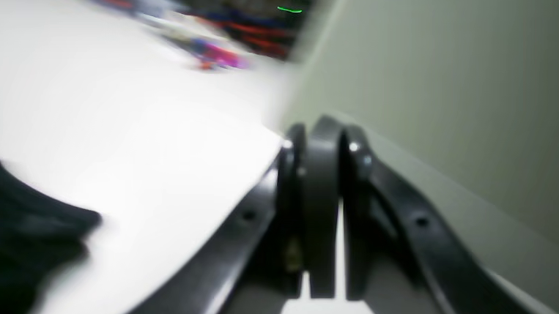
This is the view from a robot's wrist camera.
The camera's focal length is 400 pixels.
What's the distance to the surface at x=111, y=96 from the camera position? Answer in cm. 60.3 cm
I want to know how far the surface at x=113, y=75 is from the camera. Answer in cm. 66.9 cm
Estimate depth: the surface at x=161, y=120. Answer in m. 0.600 m
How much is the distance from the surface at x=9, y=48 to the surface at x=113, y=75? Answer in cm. 12.9 cm
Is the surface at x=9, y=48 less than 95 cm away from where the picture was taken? yes
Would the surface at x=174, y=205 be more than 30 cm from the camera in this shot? yes
